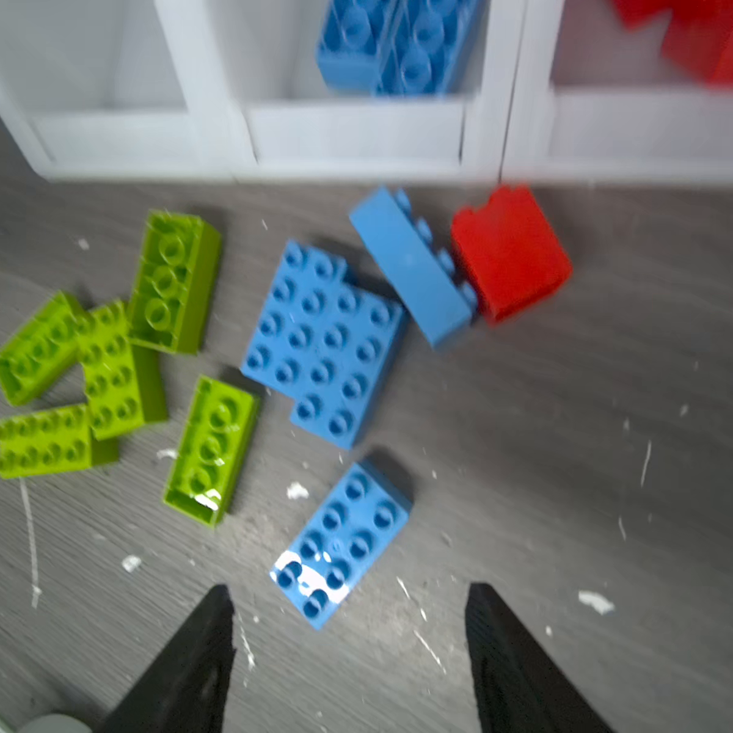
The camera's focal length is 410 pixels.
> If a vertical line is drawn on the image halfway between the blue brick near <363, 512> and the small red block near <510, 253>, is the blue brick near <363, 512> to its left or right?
Left
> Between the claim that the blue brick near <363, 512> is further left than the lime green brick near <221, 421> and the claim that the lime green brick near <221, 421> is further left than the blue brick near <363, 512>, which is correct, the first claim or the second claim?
The second claim
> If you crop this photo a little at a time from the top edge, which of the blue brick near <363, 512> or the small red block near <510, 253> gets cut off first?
The small red block
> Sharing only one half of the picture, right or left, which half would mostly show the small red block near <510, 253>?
Right
